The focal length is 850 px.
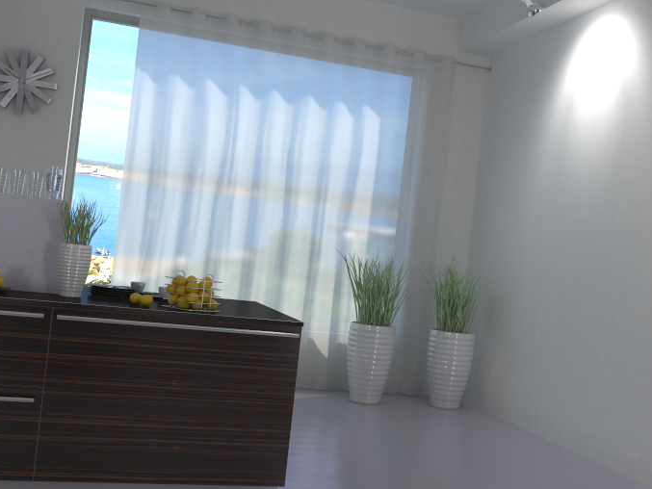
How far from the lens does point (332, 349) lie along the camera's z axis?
7.53m

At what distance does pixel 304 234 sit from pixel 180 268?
1093 mm

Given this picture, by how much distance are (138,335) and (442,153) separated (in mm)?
4577

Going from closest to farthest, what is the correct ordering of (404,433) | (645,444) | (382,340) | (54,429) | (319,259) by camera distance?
(54,429) < (645,444) < (404,433) < (382,340) < (319,259)

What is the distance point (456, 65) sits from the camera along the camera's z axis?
310 inches

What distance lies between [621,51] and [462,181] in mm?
2361

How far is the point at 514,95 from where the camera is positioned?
289 inches

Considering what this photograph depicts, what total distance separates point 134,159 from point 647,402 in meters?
4.40

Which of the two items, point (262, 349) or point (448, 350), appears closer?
point (262, 349)

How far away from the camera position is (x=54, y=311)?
3688 mm

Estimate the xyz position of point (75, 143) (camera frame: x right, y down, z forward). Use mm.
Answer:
(-2055, -828, 7153)

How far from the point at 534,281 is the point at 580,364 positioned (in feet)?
3.12

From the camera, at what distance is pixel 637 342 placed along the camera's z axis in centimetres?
529

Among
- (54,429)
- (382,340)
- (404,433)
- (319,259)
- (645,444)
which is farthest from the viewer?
(319,259)

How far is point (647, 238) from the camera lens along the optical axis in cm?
530

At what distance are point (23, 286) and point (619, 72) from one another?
4.09 m

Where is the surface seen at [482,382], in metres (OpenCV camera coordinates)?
(1.36, 1.20, 7.35)

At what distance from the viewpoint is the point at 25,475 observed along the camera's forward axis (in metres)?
3.67

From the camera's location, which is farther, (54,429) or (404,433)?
(404,433)

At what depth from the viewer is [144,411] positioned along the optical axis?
12.4 feet

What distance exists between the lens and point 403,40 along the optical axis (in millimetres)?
7750

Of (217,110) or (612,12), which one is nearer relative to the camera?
(612,12)

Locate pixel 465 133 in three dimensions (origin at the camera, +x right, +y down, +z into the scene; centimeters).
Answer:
(131, -104, 792)
